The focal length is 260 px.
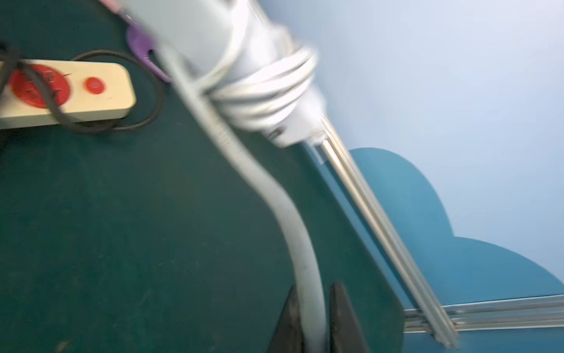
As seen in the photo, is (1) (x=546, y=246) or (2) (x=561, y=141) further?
(1) (x=546, y=246)

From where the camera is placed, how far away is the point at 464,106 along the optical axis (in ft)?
1.29

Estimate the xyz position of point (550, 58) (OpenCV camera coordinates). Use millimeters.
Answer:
(376, -152, 313)

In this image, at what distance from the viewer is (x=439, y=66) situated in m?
0.39

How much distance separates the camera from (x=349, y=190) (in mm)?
503

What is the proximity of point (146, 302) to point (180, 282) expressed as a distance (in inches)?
1.41

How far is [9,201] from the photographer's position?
0.835ft

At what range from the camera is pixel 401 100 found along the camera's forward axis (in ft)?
1.45

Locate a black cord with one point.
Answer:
[49,100]

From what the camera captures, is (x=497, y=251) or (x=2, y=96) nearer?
(x=2, y=96)

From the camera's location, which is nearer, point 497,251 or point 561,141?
point 561,141

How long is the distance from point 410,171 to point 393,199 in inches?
2.70

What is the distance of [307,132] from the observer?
202 mm

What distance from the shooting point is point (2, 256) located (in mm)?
243

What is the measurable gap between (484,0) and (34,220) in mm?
572

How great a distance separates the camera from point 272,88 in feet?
0.57

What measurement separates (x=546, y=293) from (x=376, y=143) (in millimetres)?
395

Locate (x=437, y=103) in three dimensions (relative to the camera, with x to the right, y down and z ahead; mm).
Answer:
(267, -117, 411)
